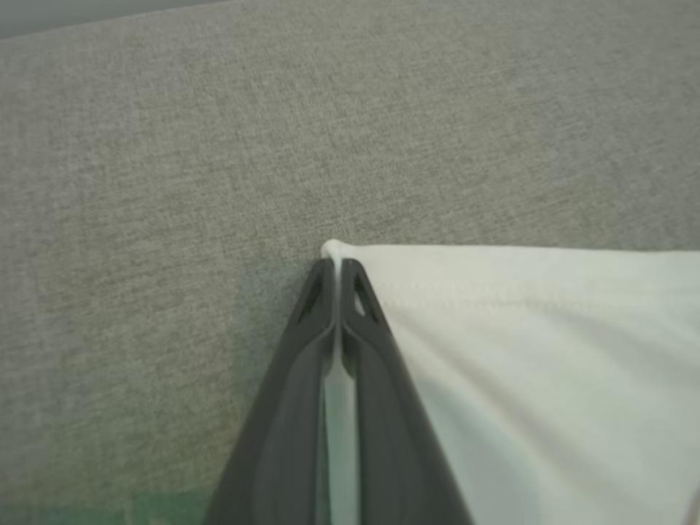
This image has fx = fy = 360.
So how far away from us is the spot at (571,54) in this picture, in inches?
I'd say 5 in.
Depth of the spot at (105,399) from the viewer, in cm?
Approximately 8 cm.
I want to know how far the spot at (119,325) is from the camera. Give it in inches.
It's roughly 3 in from the lens.
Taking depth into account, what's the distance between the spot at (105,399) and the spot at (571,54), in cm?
Straight line: 18 cm.
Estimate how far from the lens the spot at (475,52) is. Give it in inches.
I'd say 5 in.
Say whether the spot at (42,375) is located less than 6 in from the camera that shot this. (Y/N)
Y
